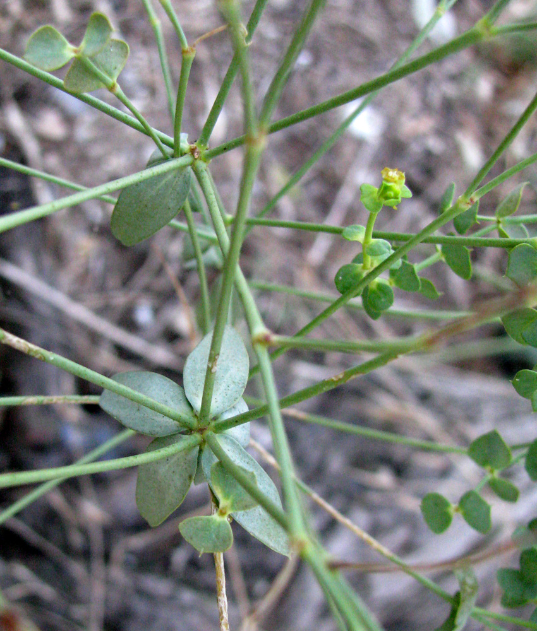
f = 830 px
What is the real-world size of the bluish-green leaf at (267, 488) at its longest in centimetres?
1.8 cm
